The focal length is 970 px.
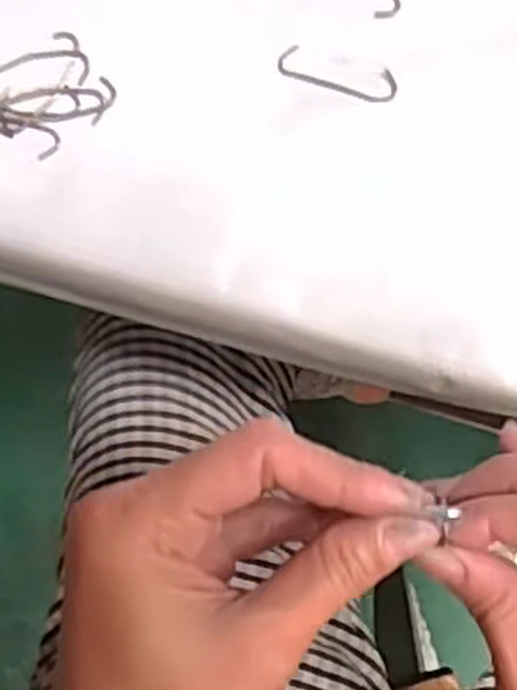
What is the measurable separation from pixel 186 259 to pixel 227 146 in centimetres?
4.2

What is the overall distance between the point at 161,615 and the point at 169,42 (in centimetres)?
21.4

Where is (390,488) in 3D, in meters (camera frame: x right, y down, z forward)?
(0.033, 0.036, 0.238)

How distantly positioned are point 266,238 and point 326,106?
0.050m

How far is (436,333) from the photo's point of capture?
0.342 m

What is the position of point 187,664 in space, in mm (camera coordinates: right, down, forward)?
(-17, 75, 224)

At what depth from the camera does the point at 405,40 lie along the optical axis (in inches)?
13.79

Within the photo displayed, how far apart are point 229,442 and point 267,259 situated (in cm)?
12.4

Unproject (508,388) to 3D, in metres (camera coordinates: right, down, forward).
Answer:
(0.089, 0.016, 0.340)

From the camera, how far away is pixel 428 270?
34.0 cm

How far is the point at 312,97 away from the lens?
351 millimetres

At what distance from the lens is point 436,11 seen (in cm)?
35.1

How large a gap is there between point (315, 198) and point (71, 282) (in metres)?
0.093

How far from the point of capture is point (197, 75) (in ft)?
1.170

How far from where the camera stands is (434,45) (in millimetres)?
349

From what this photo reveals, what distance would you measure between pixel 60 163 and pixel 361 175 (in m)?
0.106

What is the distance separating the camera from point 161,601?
227 mm

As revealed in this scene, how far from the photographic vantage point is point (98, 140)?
1.174 ft
